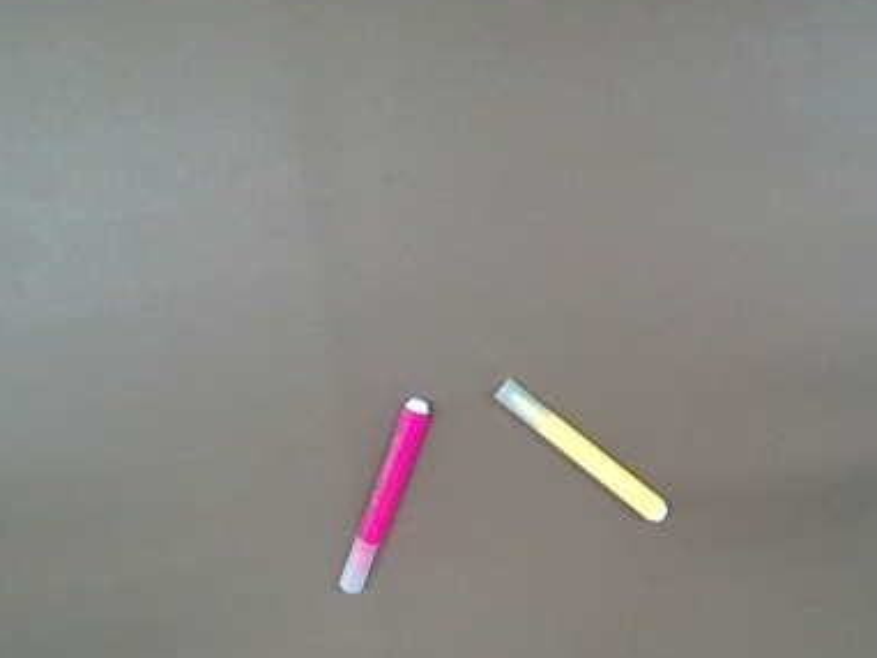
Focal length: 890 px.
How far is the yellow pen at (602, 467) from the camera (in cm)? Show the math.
Physical size ≈ 13.3 cm
Opposite edges: (502, 387), (664, 516)
Apparent size = √((664 − 502)² + (516 − 387)²) = 207 px
Depth = focal length × physical size / apparent size = 890 × 13.3 / 207 = 57.2 cm
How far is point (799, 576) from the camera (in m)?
0.58
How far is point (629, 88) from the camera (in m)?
0.54
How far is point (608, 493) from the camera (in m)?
0.57
